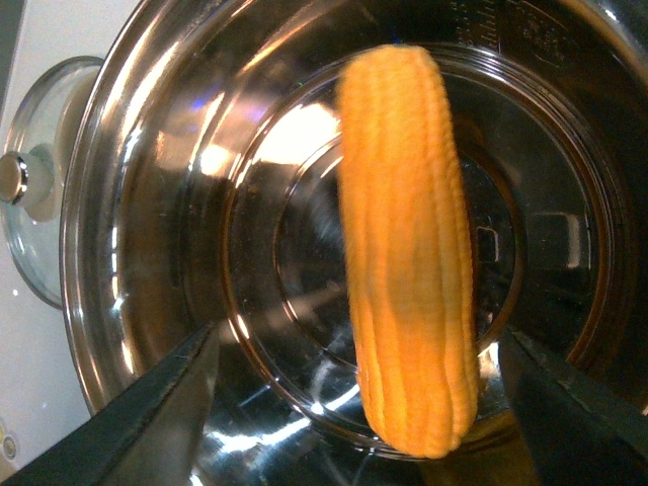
(1) Based on this photo, what's the distance between the spot at pixel (216, 26) and the spot at pixel (69, 271) in mm? A rough figure will do. Leave out the unit.
Solution: 124
(2) Give the depth of the spot at pixel (69, 271) relative to the camera. Give it in mm. A rough figure will do. Leave out the unit.
Solution: 179
(3) Looking at this photo, what's the depth of the spot at pixel (216, 26) in mm? A rough figure will do. Leave out the unit.
Solution: 165
(4) Can you tell how far the spot at pixel (435, 407) is from the camera in mm? A rough figure will do. Leave out the unit.
Solution: 144
